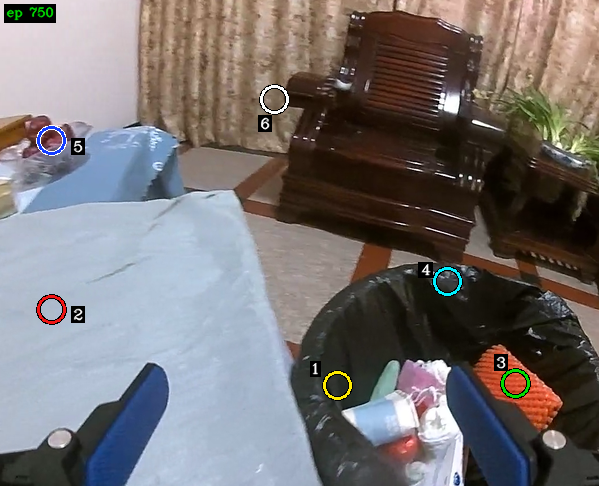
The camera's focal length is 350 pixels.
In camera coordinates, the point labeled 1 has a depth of 325 mm.
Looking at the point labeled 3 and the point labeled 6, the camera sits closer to the point labeled 3.
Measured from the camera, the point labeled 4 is 404 mm away.
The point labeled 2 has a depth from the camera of 344 mm.
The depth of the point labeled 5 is 659 mm.
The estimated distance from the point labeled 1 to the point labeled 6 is 2081 mm.
